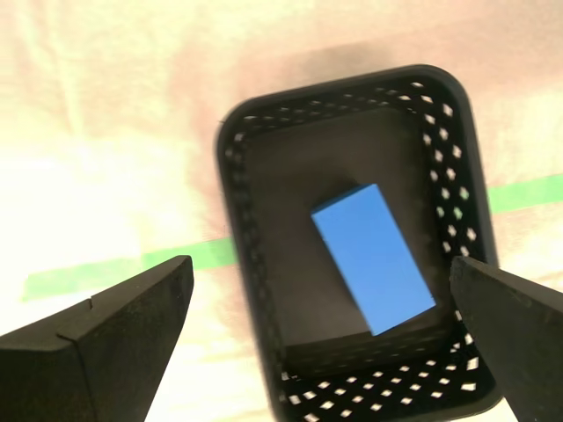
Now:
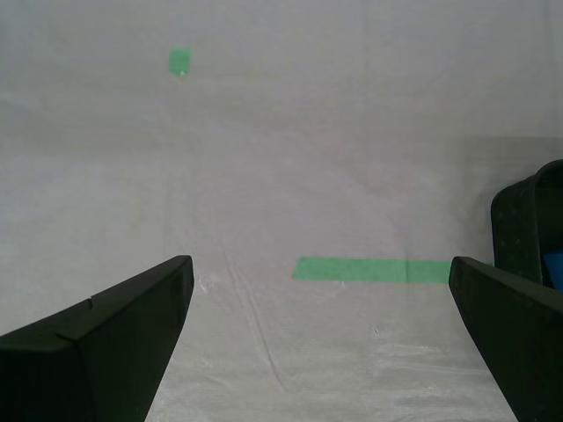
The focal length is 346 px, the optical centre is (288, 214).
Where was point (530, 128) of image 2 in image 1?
[277, 49]
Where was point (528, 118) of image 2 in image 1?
[272, 35]
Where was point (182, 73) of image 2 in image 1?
out of view
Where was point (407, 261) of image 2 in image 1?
[149, 254]
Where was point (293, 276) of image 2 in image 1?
[23, 298]
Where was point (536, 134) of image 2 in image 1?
[285, 56]
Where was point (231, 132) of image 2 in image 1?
out of view
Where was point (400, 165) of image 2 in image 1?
[118, 138]
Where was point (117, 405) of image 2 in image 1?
on the gripper
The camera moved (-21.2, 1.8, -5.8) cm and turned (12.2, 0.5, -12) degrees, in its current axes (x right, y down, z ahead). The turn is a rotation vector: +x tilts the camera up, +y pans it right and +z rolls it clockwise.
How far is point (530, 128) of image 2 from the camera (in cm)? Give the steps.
Same point in image 1: (277, 49)
Lens distortion: small
Corrected for the turn = (277, 49) rotated by (-12.2, -0.5, 12) degrees = (300, 133)
Parallax in x = 300 − 530 = -230 px
Pixels from centre = 300 − 288 = 12 px
Depth = (focal length × move right − pixels from centre × move ahead) / parallax = (346 × (-21.2) − 12 × (-5.8)) / (-230) = (-7335.2 − (-69.6)) / (-230) = -7265.6 / (-230) = 31.6 cm
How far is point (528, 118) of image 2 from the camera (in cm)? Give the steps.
Same point in image 1: (272, 35)
Lens distortion: small
Corrected for the turn = (272, 35) rotated by (-12.2, -0.5, 12) degrees = (298, 120)
Parallax in x = 298 − 528 = -230 px
Pixels from centre = 298 − 288 = 10 px
Depth = (focal length × move right − pixels from centre × move ahead) / parallax = (346 × (-21.2) − 10 × (-5.8)) / (-230) = (-7335.2 − (-58)) / (-230) = -7277.2 / (-230) = 31.6 cm
